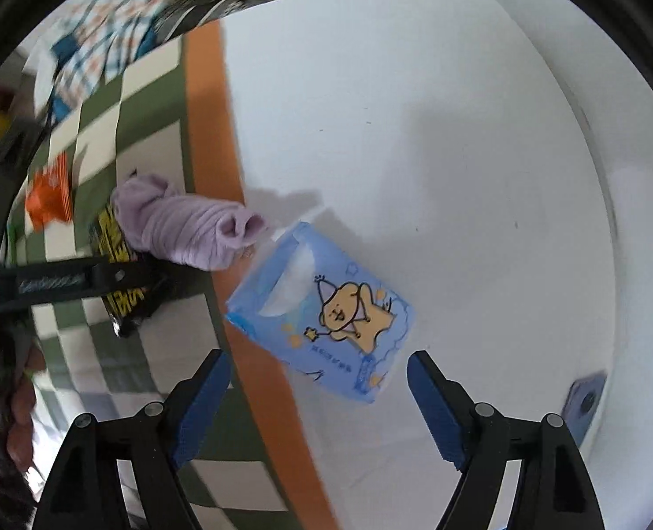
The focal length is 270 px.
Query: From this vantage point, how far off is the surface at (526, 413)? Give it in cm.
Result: 16.7 centimeters
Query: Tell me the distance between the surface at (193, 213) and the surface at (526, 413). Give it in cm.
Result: 30.4 centimeters
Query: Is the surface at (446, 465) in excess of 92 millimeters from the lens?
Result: yes
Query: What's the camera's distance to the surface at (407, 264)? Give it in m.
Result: 0.173 meters
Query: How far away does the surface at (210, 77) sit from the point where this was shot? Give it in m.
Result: 0.179 meters
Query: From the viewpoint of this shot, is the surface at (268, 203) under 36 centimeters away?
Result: yes
